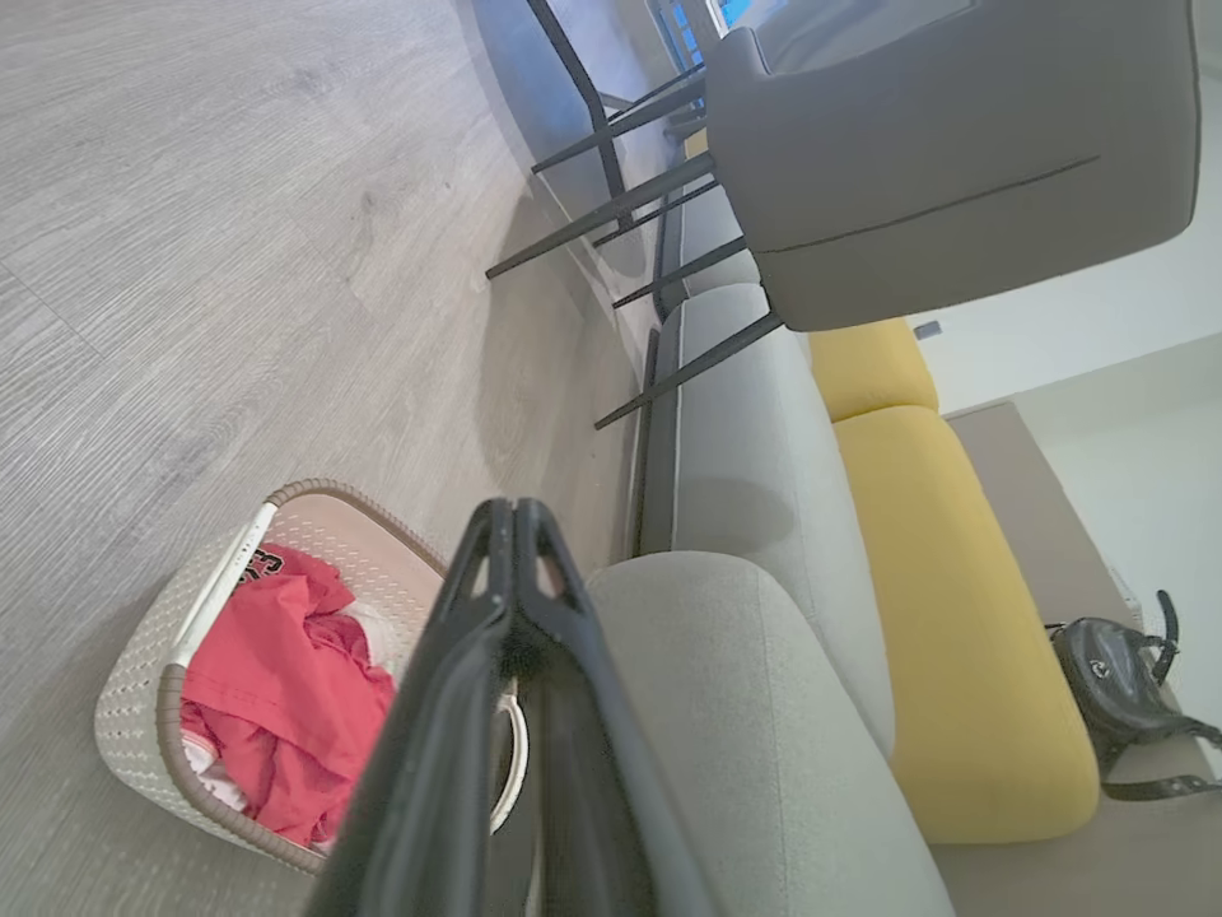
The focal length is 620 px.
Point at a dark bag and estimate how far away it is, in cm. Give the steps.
Pixel: (1116, 688)
Edge pixels: (1119, 623), (1180, 796)
Size in the image = sqrt((1180 - 1119)^2 + (796 - 623)^2) = 183 px
Actual size: about 39.0 cm
Depth = focal length * actual size / size in the image = 620 * 39.0 / 183 = 132.1 cm
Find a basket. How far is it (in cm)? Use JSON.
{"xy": [138, 674], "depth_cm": 36.0}
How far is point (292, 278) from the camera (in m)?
0.705
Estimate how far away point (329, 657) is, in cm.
51.0
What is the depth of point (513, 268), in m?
1.187
